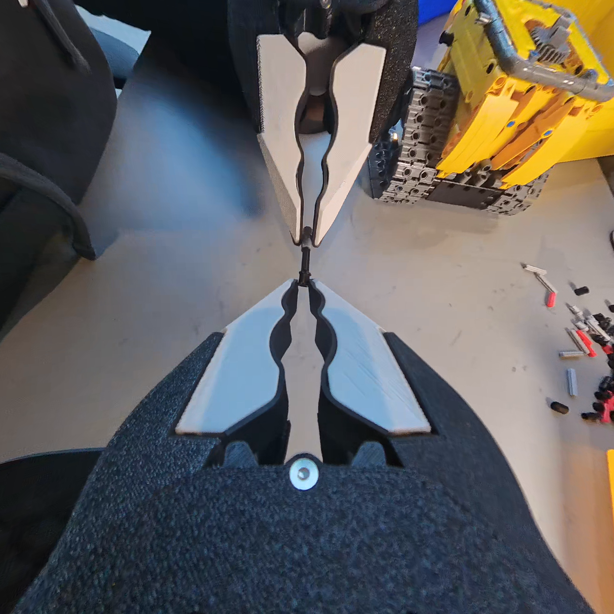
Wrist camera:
Is pixel (x=305, y=219) at less than 100 millimetres from the camera? no
What's the camera's distance to pixel (x=65, y=307) (millimetres)? 160
distance camera pixel (x=156, y=243)
Report lengths in millimetres. 186
What distance separates pixel (x=198, y=385) from the camera (millimetres)? 75
Is pixel (x=90, y=281) in excess of 120 millimetres from the lens? yes
What's farther from the viewpoint: pixel (x=454, y=11) or pixel (x=141, y=18)? pixel (x=454, y=11)
